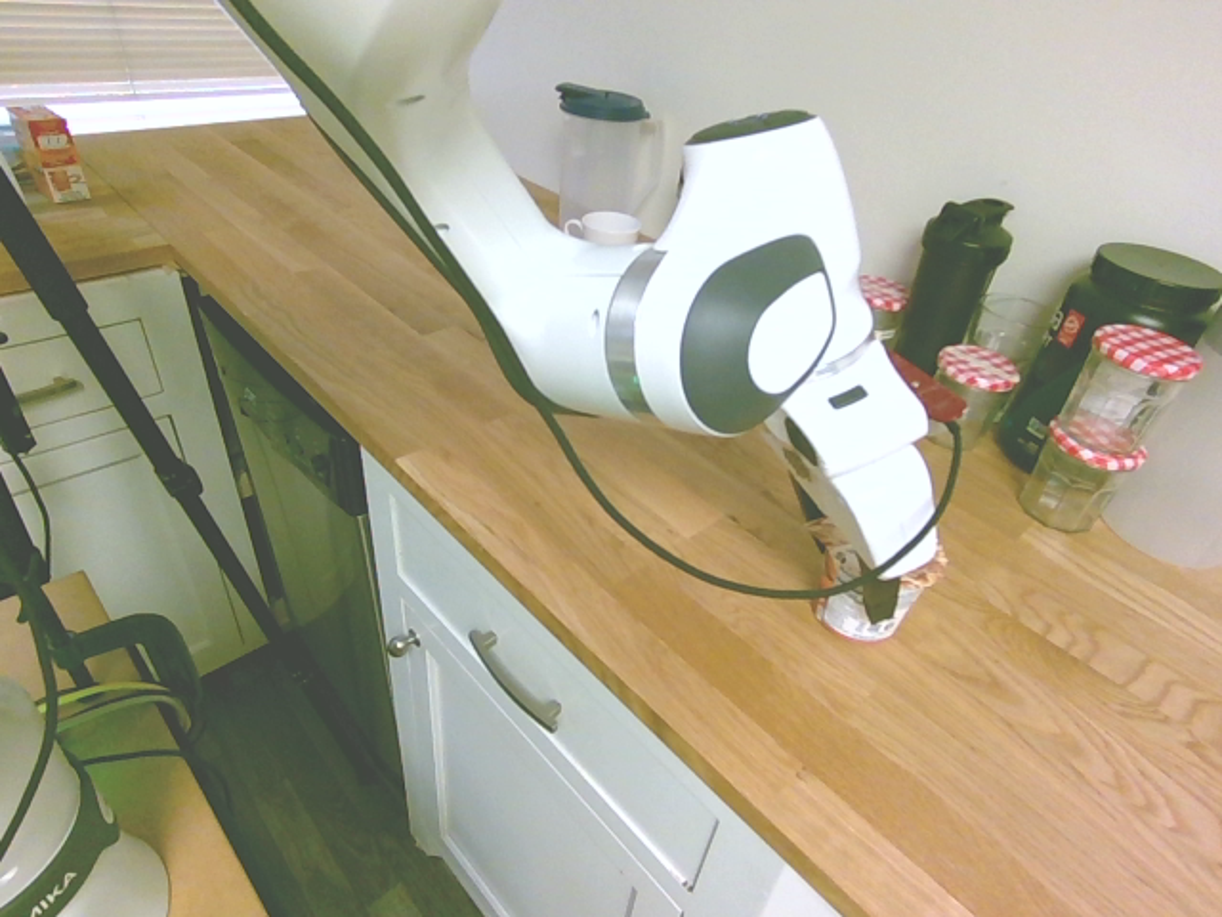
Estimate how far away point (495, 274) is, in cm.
38.0
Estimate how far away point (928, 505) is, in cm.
41.2
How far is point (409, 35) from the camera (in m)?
0.23
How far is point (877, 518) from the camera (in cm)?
41.1
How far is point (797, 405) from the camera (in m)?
0.42
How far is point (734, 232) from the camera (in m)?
0.35
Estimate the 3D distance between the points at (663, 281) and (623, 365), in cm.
4.4
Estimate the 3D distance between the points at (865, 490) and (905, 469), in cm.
2.5
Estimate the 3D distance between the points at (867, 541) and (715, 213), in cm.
20.0
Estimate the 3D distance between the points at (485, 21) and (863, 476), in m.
0.29
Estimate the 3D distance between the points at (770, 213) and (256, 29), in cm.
22.4
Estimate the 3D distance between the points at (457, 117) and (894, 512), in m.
0.30
